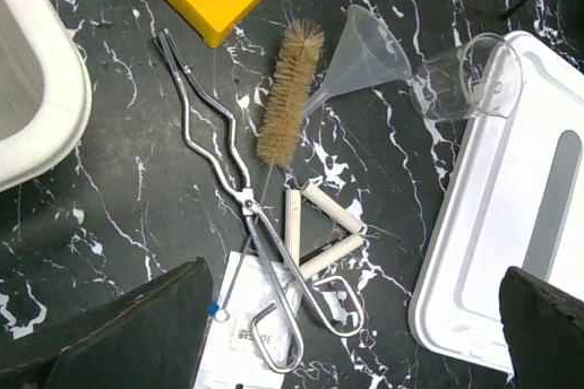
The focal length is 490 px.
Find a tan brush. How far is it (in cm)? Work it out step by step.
Pixel: (299, 54)
Edge pixels: (272, 88), (308, 97)
Apparent size = sqrt((308 - 272)^2 + (97 - 88)^2) = 37 px
Actual size ≈ 2.5 cm
Distance from the camera = focal length * actual size / apparent size = 490 * 2.5 / 37 = 33.1 cm
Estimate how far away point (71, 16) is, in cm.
28.2
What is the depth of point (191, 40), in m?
0.314
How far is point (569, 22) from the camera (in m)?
0.476
